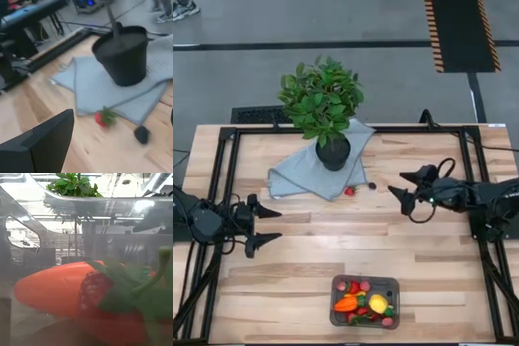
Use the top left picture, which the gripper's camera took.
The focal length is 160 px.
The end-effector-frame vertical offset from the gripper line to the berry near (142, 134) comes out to 0.096 metres down.
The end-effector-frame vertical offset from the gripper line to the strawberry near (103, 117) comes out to 0.094 metres down.
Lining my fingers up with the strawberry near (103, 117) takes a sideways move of 0.019 metres to the left.
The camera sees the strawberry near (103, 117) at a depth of 0.280 metres.
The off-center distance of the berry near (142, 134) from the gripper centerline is 0.041 metres to the right.
